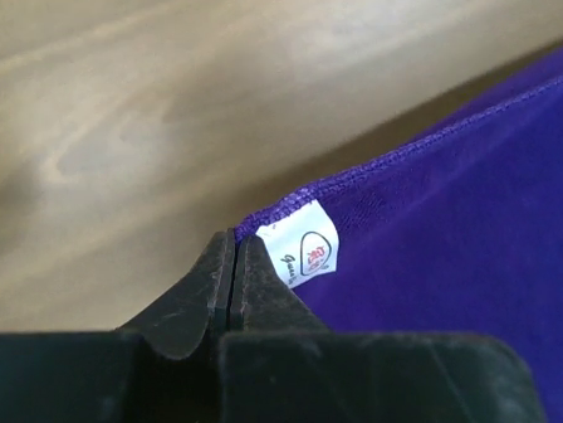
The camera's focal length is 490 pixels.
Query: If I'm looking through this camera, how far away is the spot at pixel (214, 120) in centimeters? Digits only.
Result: 24.5
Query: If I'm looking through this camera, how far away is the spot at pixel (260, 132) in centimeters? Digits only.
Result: 25.1
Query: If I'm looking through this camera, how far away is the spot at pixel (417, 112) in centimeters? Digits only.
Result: 26.5
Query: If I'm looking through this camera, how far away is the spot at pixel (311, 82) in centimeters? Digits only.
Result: 25.1
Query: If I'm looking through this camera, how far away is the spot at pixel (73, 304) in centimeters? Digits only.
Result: 24.8
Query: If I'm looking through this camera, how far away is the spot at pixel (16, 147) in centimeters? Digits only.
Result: 22.9
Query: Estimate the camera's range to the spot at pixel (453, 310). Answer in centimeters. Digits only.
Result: 27.9
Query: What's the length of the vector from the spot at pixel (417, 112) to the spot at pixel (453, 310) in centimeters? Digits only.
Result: 11.1
